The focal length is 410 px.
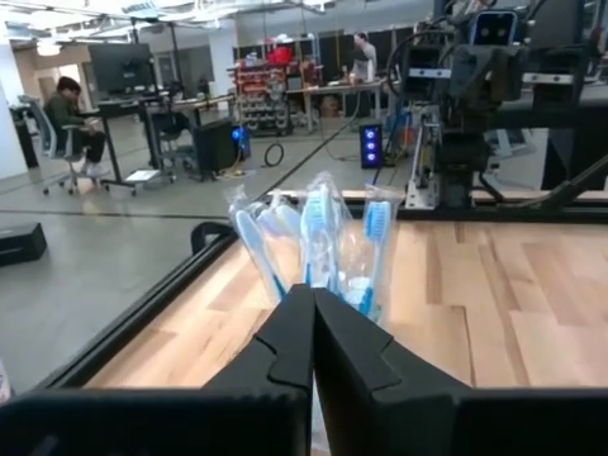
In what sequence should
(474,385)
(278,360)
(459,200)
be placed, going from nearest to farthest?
(278,360) → (474,385) → (459,200)

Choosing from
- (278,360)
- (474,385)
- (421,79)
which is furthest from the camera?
(421,79)

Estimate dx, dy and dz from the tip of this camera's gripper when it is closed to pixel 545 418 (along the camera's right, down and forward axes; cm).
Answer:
(1.9, -0.4, -7.3)

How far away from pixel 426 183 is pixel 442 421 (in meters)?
0.746

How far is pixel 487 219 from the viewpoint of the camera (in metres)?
0.696

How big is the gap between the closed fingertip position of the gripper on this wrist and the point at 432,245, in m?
0.553

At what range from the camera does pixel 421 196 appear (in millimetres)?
755

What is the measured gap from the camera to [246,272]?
592 millimetres

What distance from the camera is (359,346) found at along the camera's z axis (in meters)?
0.073

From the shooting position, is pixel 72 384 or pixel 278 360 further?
pixel 72 384

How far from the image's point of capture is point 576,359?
0.392 meters

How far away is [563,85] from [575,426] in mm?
557

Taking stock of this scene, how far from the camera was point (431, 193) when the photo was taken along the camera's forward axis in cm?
74.3

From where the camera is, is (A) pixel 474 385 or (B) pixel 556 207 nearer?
(A) pixel 474 385

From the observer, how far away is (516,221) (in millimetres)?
687

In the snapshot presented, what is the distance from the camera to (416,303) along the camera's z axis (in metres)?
0.491

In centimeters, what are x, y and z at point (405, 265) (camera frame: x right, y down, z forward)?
(13.9, 5.2, 57.8)

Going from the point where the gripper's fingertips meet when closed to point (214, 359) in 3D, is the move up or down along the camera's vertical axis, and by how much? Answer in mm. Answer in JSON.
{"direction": "down", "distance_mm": 118}

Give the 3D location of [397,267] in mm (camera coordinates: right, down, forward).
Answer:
(127, 55, 576)

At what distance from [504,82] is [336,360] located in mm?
481

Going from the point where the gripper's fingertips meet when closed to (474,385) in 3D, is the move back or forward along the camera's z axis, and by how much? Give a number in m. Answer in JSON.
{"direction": "forward", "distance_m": 0.259}

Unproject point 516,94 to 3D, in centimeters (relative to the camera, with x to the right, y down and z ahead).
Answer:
(23.6, -15.0, 47.7)

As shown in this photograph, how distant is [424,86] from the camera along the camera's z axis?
51.0 centimetres

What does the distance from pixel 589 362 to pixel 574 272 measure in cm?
17.4

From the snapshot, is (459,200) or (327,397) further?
(459,200)

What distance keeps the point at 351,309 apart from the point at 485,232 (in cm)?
62.8
